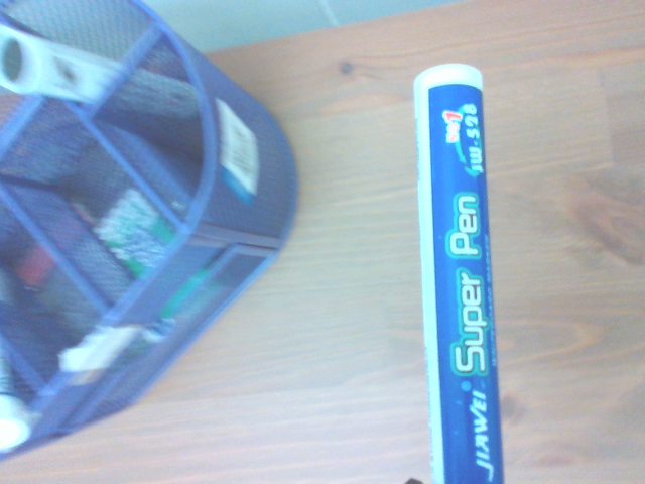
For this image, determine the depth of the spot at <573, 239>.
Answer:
approx. 26.5 cm
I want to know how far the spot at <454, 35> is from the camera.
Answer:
approx. 27.2 cm
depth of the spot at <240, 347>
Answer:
approx. 29.6 cm
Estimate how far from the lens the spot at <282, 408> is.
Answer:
approx. 29.3 cm
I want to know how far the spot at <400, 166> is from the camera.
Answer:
approx. 27.8 cm
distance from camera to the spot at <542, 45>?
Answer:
approx. 26.5 cm
